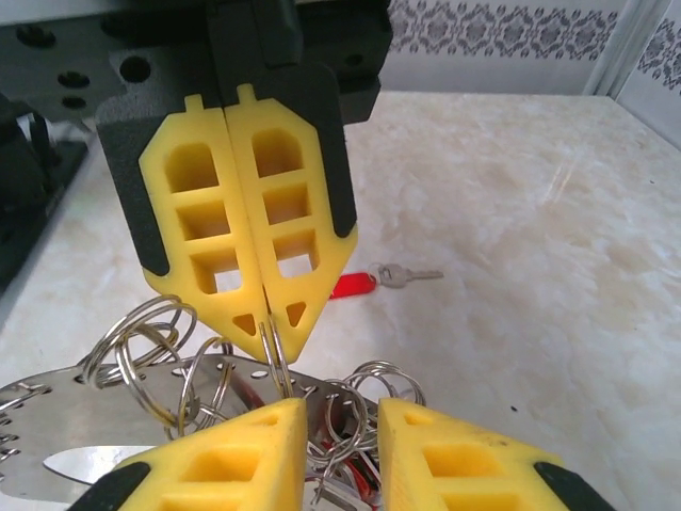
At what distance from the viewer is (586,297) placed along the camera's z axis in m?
0.34

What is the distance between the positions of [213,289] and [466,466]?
0.07 m

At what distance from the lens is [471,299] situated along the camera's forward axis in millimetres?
331

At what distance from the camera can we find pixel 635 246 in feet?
1.29

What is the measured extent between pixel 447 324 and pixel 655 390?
146mm

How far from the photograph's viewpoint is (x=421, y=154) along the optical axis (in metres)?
0.49

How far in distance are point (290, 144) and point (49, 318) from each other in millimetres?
281

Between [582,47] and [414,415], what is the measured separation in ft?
2.54

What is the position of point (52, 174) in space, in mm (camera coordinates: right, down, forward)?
(-271, -76, 393)

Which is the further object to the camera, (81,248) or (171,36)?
(81,248)

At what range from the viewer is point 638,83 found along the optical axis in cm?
64.3

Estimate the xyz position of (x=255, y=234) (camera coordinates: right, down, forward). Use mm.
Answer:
(-20, -5, 97)

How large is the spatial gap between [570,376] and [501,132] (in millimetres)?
353

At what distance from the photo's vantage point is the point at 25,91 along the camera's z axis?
9.8 centimetres

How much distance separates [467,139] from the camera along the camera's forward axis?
0.52 metres

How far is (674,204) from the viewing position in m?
0.45

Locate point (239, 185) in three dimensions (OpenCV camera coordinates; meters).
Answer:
(-0.023, -0.016, 0.094)

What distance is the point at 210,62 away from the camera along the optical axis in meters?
0.09

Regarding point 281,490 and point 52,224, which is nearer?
point 281,490

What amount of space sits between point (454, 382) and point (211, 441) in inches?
9.25

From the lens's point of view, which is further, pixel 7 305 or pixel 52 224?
pixel 52 224

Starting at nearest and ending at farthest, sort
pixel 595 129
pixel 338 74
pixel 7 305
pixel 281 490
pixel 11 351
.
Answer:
pixel 281 490 → pixel 338 74 → pixel 11 351 → pixel 7 305 → pixel 595 129

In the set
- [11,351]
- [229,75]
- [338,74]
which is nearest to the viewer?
[229,75]
